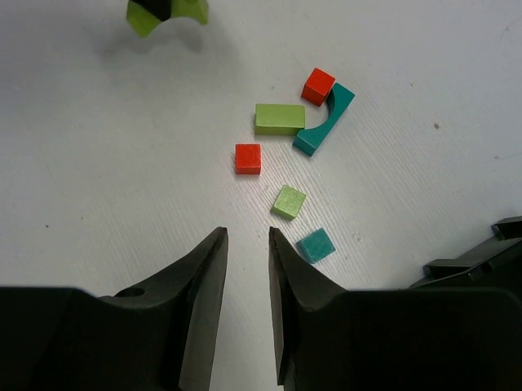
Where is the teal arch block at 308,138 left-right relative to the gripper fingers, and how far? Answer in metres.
The left/right gap between the gripper fingers and the teal arch block at 308,138 measures 0.053 meters right.
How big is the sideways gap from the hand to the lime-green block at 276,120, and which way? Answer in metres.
Lining my fingers up with the lime-green block at 276,120 takes a sideways move of 0.020 meters right.
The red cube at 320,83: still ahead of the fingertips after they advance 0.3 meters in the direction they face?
Nope.
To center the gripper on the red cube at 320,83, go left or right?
Relative to the gripper, the red cube at 320,83 is on the right.
